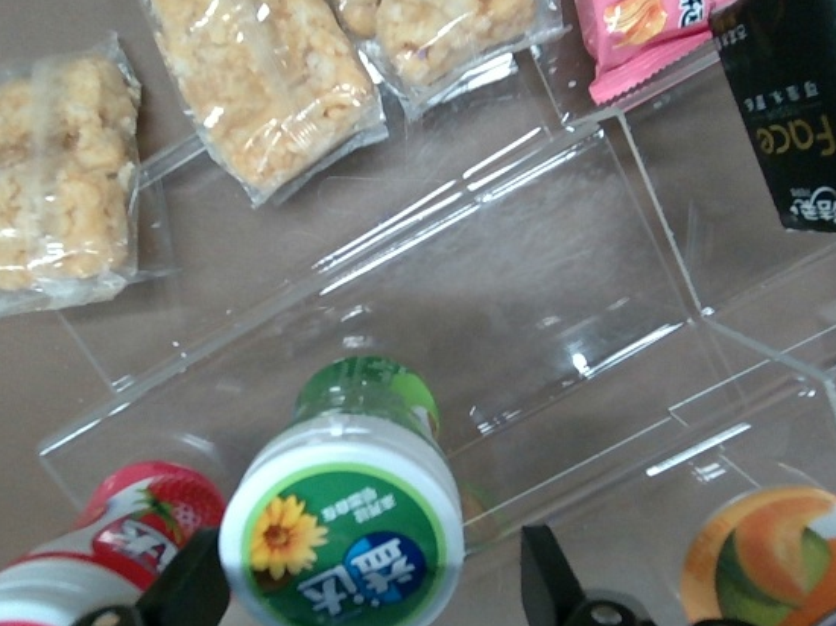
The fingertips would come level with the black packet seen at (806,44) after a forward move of 6 millimeters.
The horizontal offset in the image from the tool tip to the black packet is 107 millimeters right.
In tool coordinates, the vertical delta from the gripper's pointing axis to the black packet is 127 millimeters up.
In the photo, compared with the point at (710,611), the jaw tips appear higher.
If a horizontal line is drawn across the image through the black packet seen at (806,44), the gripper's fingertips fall below it.
